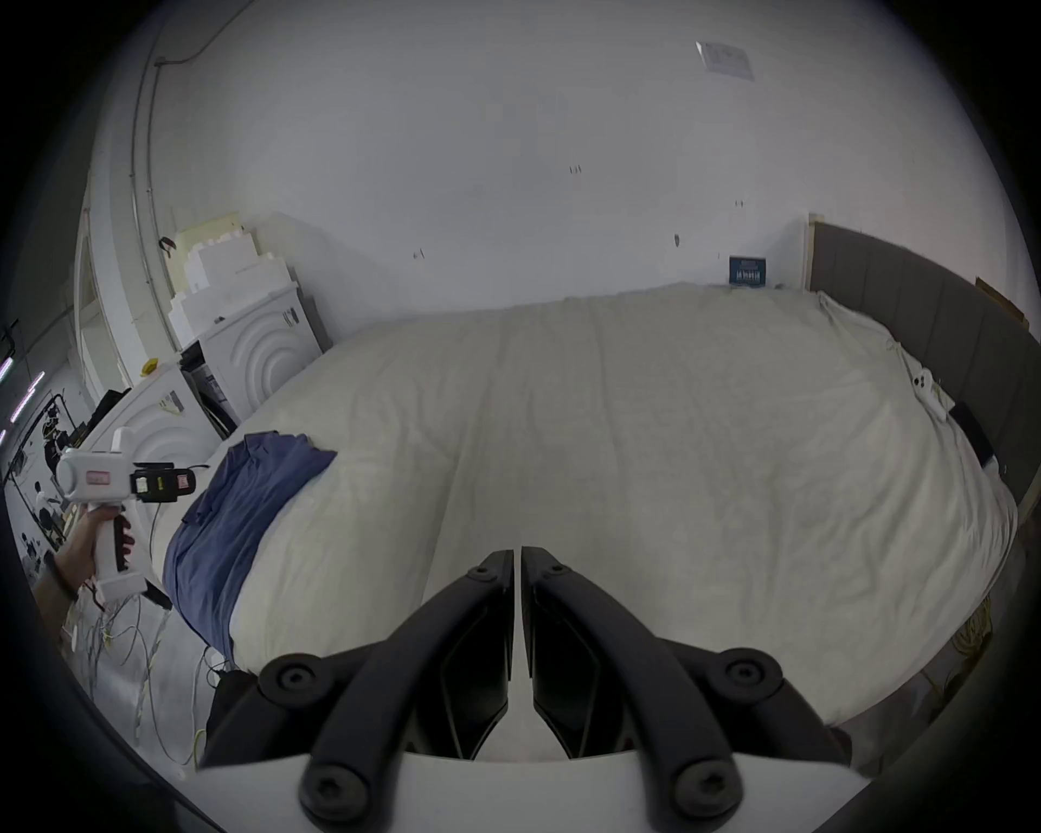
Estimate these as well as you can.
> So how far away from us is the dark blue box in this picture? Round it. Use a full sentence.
The scene depth at the dark blue box is 92 cm.
